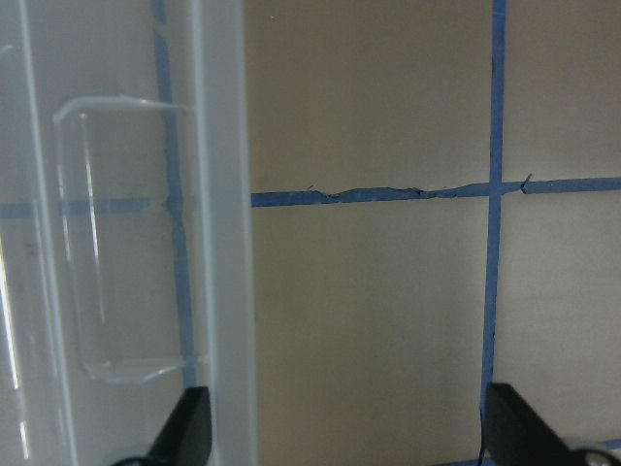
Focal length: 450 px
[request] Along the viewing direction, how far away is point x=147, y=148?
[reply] 305 millimetres
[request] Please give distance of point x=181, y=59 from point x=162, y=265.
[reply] 142 millimetres
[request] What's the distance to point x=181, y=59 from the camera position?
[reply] 298 millimetres
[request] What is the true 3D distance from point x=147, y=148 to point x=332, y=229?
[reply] 141 millimetres
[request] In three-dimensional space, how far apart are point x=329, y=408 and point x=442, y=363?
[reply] 98 millimetres
